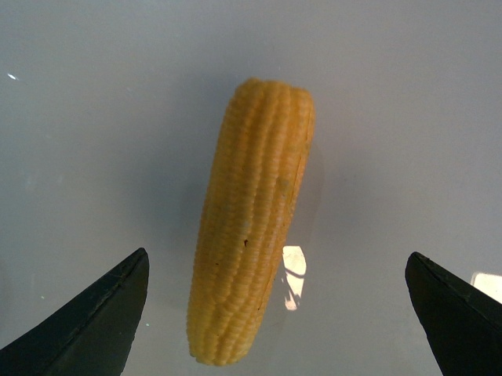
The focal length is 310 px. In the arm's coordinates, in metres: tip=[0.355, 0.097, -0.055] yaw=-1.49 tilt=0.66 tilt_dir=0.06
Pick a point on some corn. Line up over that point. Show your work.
Corn: at (267, 127)
Going straight down, the gripper lands at: (264, 252)
Error right in the picture ≈ 0.001 m
Error up in the picture ≈ 0.060 m
Picture right, in the arm's axes = (cos(yaw), sin(yaw)) = (cos(-1.49), sin(-1.49)) = (0.081, -0.997)
Picture up, in the arm's axes = (-sin(yaw), cos(yaw)) = (0.997, 0.081)
Move = error right * picture right + error up * picture up = 0.001 * (0.081, -0.997) + 0.060 * (0.997, 0.081) = (0.060, 0.004) m
Goal = tip + move = (0.355, 0.097) + (0.060, 0.004) = (0.415, 0.101) m
Distance to move = sqrt(0.060^2 + 0.004^2) = 0.060 m
Lined up before the move (within 0.02 m)? 0.060 >= 0.02, so no
